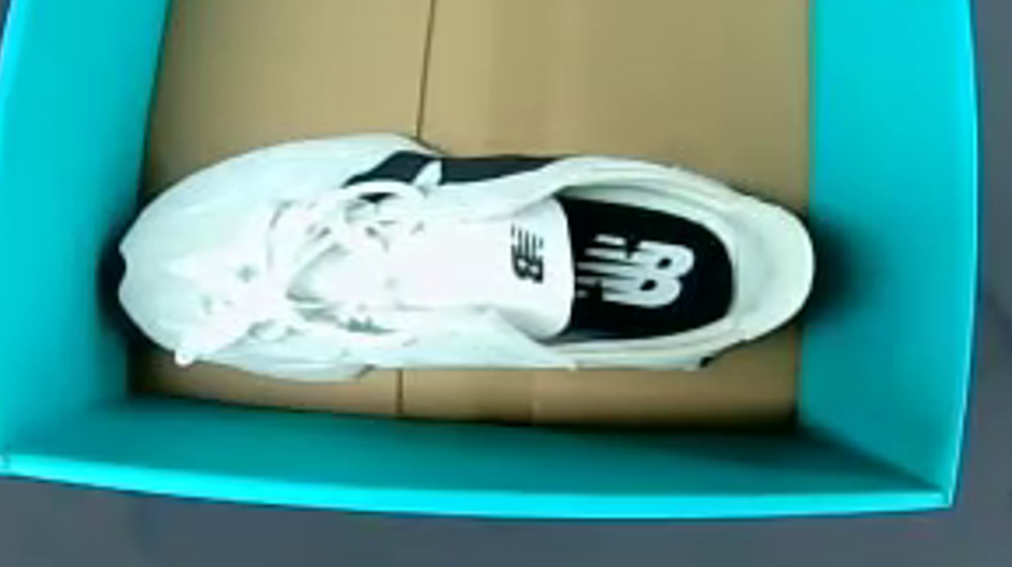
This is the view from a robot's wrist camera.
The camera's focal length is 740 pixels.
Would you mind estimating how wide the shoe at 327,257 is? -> Probably around 3.1 in.
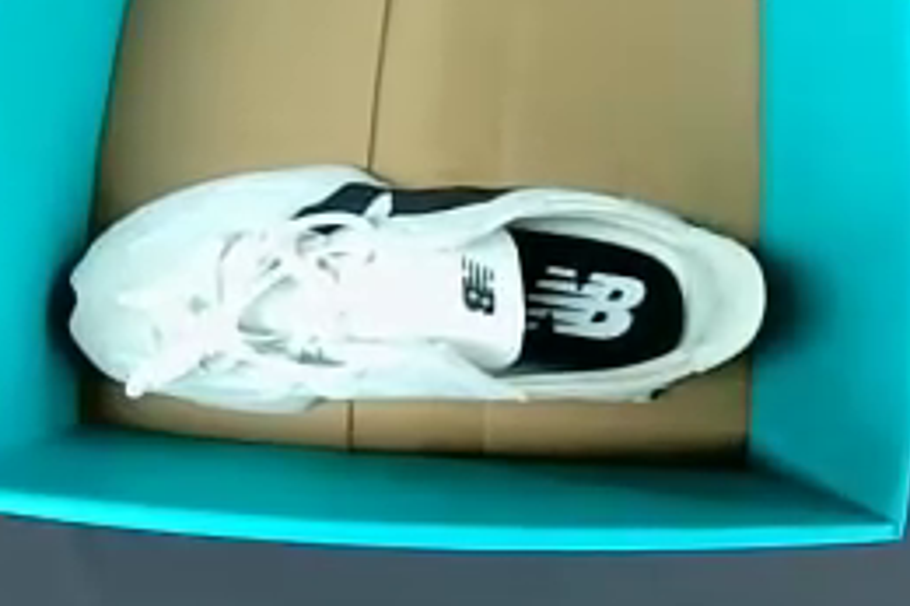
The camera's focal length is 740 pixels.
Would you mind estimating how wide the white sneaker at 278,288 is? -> Probably around 3.1 in.
